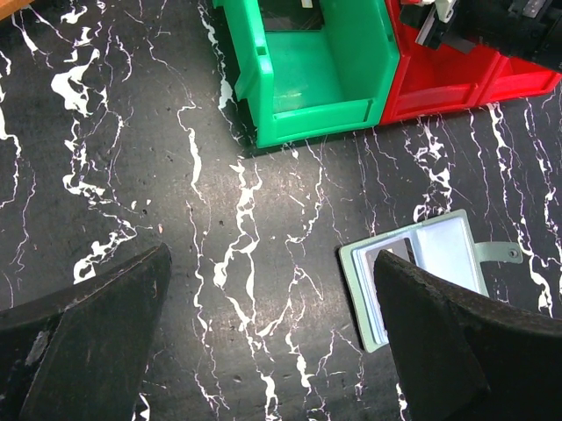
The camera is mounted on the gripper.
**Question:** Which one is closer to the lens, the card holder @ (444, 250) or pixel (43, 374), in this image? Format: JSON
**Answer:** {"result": "pixel (43, 374)"}

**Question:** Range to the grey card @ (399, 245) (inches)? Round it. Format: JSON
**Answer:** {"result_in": 13}

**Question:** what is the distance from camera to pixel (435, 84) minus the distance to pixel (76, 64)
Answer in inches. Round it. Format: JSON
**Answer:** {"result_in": 4}

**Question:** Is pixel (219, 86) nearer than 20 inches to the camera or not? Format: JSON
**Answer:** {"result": true}

